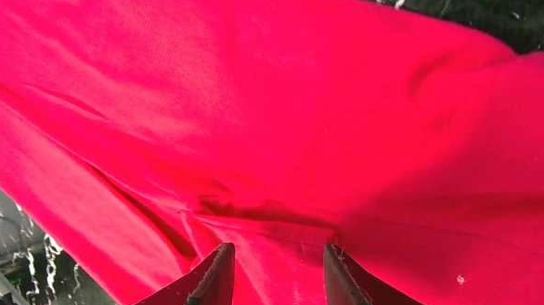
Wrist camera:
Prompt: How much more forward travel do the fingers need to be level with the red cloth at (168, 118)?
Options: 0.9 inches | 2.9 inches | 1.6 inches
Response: 2.9 inches

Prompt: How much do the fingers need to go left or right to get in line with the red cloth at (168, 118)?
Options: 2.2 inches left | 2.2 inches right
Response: 2.2 inches left

